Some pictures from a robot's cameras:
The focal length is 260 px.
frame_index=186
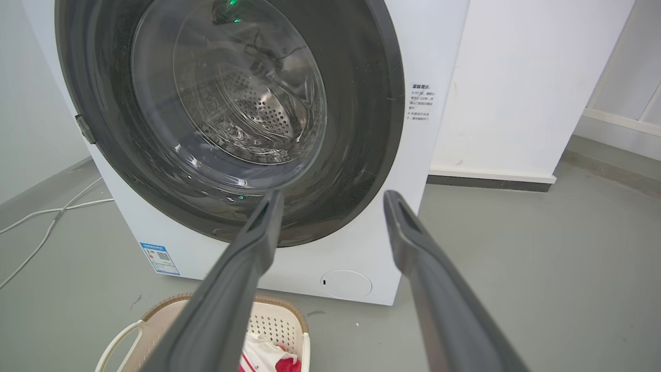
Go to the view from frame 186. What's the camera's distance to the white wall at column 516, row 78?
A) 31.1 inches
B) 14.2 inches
A)
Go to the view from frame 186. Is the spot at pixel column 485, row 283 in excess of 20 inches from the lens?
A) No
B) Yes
B)
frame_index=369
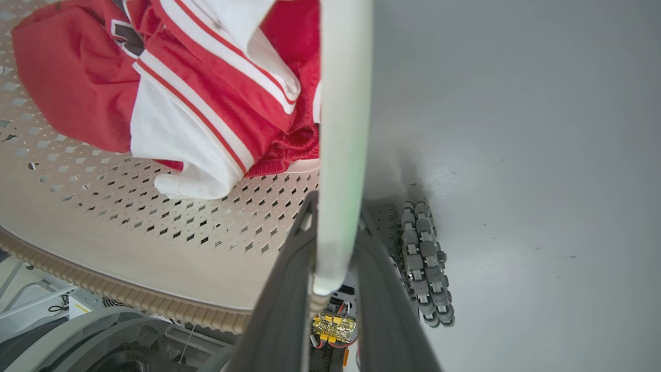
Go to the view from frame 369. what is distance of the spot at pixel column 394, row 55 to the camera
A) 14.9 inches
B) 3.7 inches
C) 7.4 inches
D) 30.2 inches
A)
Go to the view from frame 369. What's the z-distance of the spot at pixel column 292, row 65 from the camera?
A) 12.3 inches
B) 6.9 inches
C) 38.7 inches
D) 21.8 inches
B)
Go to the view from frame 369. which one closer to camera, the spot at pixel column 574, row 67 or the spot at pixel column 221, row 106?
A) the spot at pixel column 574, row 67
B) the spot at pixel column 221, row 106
B)
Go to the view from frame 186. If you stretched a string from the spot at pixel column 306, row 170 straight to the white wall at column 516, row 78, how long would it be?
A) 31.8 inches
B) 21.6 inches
A)
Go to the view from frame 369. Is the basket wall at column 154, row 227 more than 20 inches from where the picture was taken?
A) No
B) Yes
A)
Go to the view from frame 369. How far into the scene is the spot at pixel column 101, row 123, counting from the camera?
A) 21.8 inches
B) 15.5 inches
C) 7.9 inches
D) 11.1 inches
C)
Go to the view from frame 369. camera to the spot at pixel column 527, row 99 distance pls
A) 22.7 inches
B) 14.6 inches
B)
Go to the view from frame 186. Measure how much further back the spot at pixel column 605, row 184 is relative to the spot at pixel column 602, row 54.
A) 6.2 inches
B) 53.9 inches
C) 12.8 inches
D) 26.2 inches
C)
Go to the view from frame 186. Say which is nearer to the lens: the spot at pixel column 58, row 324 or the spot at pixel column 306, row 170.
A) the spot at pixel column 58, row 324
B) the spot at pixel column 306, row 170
B)
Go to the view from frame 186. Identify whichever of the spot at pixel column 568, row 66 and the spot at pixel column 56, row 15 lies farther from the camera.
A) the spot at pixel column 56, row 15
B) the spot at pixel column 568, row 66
B)
